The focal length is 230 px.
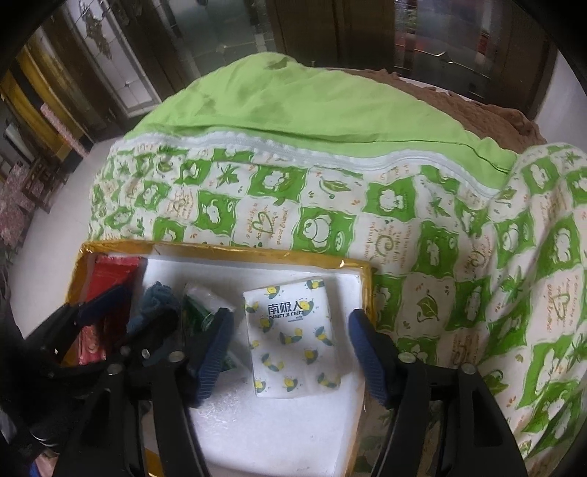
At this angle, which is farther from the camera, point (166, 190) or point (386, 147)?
point (166, 190)

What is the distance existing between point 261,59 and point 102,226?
0.31 m

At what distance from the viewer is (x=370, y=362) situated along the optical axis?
0.248 feet

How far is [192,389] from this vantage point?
0.202ft

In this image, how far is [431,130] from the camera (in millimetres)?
167

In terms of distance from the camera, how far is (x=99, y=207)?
251 millimetres

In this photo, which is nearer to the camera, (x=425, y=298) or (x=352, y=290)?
(x=425, y=298)

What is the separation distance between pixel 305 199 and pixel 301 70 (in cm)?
20.1

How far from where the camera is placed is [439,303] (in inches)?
5.15

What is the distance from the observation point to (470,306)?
127 millimetres

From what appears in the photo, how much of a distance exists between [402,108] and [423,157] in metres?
0.08

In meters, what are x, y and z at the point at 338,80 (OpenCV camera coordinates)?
(0.057, -0.205, 0.206)

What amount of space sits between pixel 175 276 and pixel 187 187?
0.292 feet

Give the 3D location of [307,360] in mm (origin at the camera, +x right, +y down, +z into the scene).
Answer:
(10, 65, 125)

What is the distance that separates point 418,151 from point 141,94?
5.179 feet

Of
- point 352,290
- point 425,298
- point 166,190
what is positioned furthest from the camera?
point 166,190

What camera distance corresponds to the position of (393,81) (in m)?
0.27

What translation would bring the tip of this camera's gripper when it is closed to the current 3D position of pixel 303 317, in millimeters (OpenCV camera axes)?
(7, 3, 5)

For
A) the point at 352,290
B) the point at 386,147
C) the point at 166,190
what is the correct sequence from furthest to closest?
the point at 166,190 → the point at 386,147 → the point at 352,290

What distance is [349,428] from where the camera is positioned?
12.2 cm

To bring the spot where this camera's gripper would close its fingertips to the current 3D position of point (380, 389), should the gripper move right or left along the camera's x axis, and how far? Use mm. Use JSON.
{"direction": "right", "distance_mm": 30}

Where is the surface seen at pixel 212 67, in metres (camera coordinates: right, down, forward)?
(-0.355, -0.850, 0.724)

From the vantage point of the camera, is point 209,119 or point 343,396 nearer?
point 343,396

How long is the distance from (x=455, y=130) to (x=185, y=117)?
0.975 feet

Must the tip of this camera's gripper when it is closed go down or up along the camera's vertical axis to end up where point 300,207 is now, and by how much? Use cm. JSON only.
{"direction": "up", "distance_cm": 7.2}

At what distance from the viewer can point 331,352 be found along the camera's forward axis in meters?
0.13

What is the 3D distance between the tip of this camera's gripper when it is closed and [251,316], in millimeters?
28
